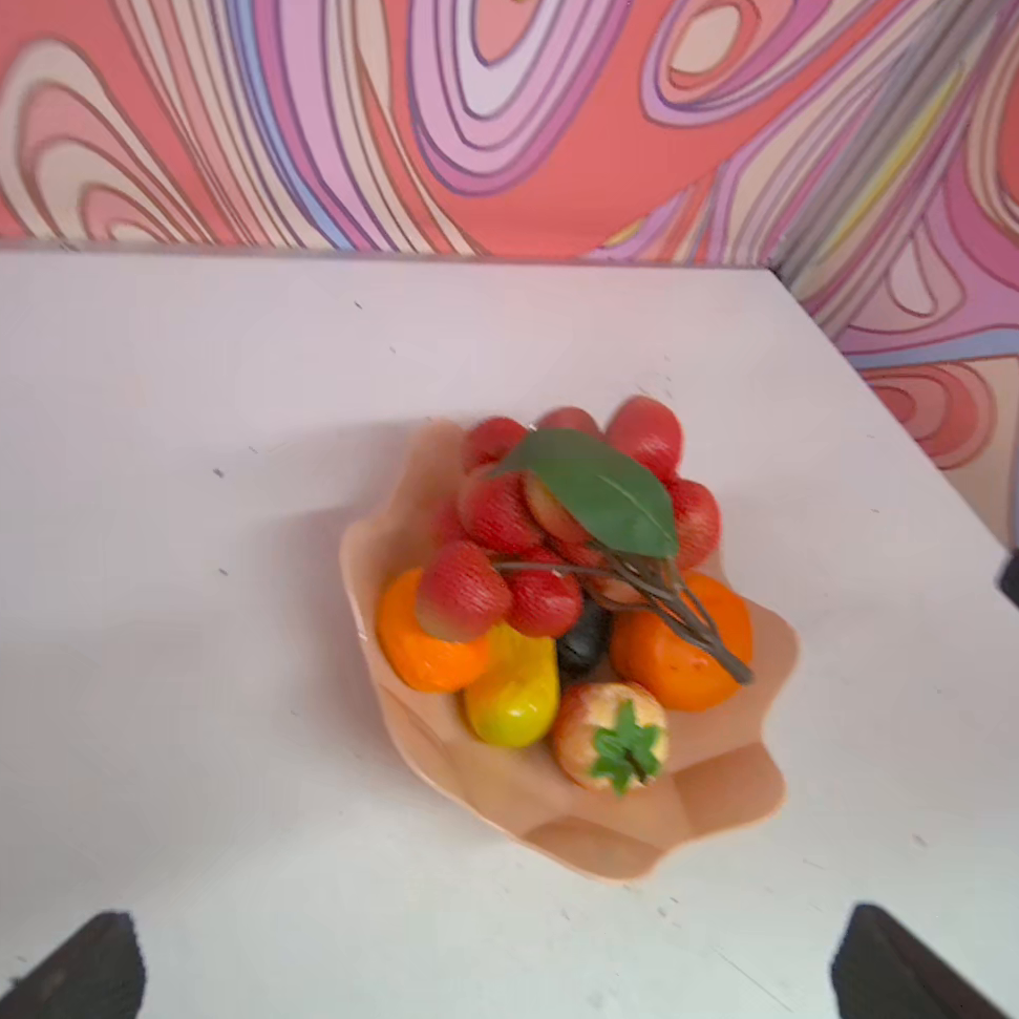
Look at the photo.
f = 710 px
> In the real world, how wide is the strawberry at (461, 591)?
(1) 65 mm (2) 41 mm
(2)
